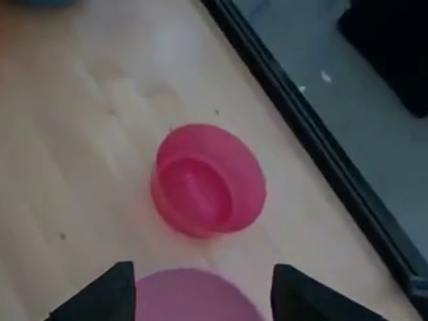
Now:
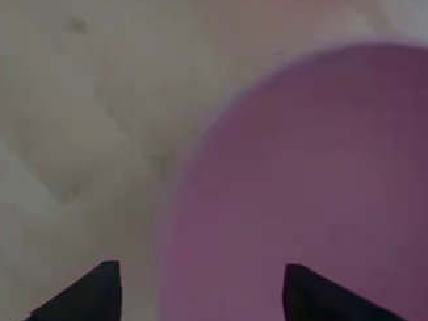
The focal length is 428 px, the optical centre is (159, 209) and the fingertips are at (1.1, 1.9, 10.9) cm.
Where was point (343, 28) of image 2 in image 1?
[194, 262]
